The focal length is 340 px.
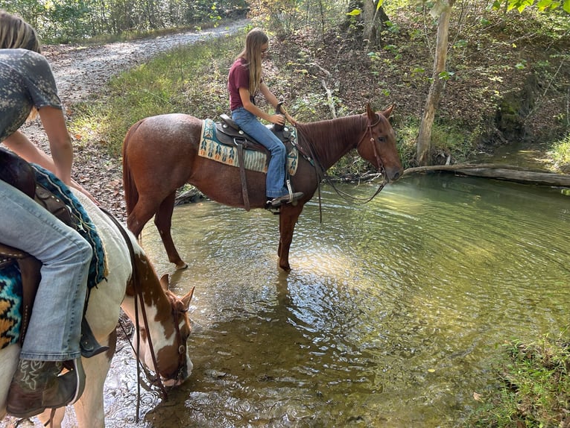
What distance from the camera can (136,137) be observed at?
401 cm

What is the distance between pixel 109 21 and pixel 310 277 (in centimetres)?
2134

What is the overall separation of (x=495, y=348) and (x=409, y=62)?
38.7ft

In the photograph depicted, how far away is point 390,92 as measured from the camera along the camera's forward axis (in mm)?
11106

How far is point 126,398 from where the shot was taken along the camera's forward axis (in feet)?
8.61

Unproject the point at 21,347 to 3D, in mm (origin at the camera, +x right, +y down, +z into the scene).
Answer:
(-1069, 542, 1379)

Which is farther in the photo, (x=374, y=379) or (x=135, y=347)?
(x=374, y=379)

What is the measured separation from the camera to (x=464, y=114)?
35.2ft

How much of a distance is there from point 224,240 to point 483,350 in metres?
3.61

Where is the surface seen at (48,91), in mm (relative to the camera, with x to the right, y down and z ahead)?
(-1011, -524, 1456)

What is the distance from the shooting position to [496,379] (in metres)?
2.83

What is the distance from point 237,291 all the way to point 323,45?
39.9 ft

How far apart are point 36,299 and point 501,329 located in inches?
156

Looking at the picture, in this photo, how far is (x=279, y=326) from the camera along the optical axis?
3.58 m

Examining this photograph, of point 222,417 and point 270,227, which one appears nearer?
point 222,417

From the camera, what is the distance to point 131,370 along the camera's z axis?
290cm

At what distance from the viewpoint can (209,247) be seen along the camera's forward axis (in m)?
5.09

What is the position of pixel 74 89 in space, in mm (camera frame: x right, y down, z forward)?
(-6318, -3751, 10228)

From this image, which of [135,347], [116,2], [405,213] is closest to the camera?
[135,347]

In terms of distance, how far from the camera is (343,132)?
450cm

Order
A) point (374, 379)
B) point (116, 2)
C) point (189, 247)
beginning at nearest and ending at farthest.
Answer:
point (374, 379) → point (189, 247) → point (116, 2)

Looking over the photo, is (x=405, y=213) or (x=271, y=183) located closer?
(x=271, y=183)

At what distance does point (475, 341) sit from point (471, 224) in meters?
3.42
